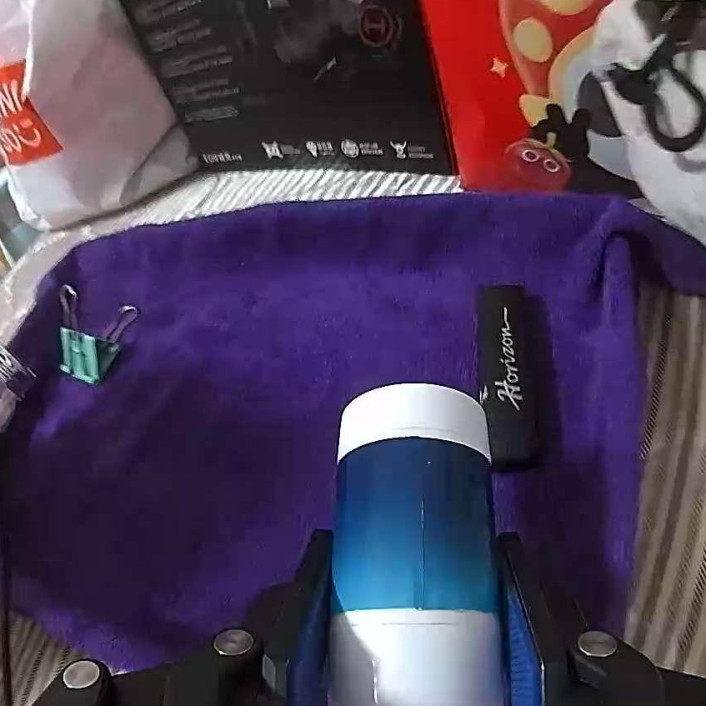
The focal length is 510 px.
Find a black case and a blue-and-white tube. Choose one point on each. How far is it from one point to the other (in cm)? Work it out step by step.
Black case: pixel (512, 382), depth ≈ 17.9 cm
Blue-and-white tube: pixel (416, 540), depth ≈ 9.2 cm
Offset across the image ≈ 4.8 cm
Depth offset = 17.9 - 9.2 = 8.7 cm
Distance = sqrt(offset across the image^2 + depth offset^2) = sqrt(4.8^2 + 8.7^2) = 9.9 cm
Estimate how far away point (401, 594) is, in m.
0.09
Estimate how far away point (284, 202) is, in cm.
23.1
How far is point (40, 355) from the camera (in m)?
0.25
